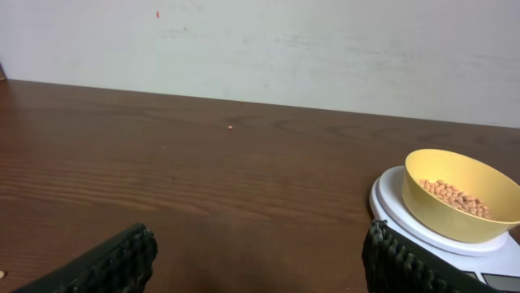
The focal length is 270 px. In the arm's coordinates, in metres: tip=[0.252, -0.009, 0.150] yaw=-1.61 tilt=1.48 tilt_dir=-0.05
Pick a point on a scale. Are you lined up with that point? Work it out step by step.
Scale: pixel (486, 260)
Where the gripper would land, going straight down: below the image
Error right in the image ~ 0.248 m
Error up in the image ~ 0.106 m
Image right, in the arm's axes = (cos(yaw), sin(yaw)) = (cos(-1.61), sin(-1.61)) = (-0.039, -0.999)
Image up, in the arm's axes = (-sin(yaw), cos(yaw)) = (0.999, -0.039)
Move = error right * image right + error up * image up = 0.248 * (-0.039, -0.999) + 0.106 * (0.999, -0.039) = (0.096, -0.252) m
Target = tip + move = (0.252, -0.009) + (0.096, -0.252) = (0.348, -0.261) m
Distance to move = sqrt(0.096**2 + (-0.252)**2) = 0.270 m
Lined up (within 0.02 m)? 0.270 >= 0.02, so no
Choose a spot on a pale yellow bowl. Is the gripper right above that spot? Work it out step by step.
Pale yellow bowl: pixel (434, 165)
Where the gripper would land, going straight down: below the image
Error right in the image ~ 0.232 m
Error up in the image ~ 0.210 m
Image right, in the arm's axes = (cos(yaw), sin(yaw)) = (cos(-1.61), sin(-1.61)) = (-0.039, -0.999)
Image up, in the arm's axes = (-sin(yaw), cos(yaw)) = (0.999, -0.039)
Move = error right * image right + error up * image up = 0.232 * (-0.039, -0.999) + 0.210 * (0.999, -0.039) = (0.201, -0.240) m
Target = tip + move = (0.252, -0.009) + (0.201, -0.240) = (0.453, -0.249) m
Distance to move = sqrt(0.201**2 + (-0.240)**2) = 0.313 m
Lined up (within 0.02 m)? 0.313 >= 0.02, so no
